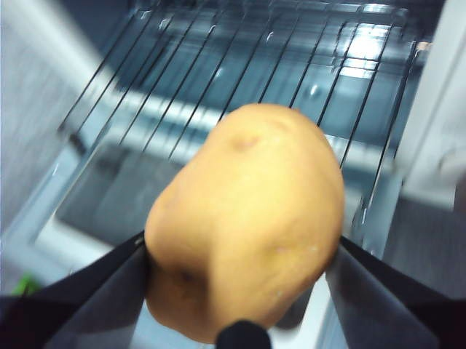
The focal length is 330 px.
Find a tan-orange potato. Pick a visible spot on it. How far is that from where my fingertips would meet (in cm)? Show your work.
Where the fingertips would meet: at (238, 236), depth ≈ 13.4 cm
Tan-orange potato: at (247, 219), depth ≈ 8.8 cm
Ahead = object depth − fingertip depth = 8.8 − 13.4 = -4.6 cm
Right of the fingertips ≈ 0.3 cm
Down from the fingertips ≈ -1.4 cm
Distance = √(ahead² + right² + down²) = √((-4.6)² + 0.3² + (-1.4)²) = 4.8 cm
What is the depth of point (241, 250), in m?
0.087
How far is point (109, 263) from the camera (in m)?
0.098
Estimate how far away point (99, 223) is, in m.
0.313
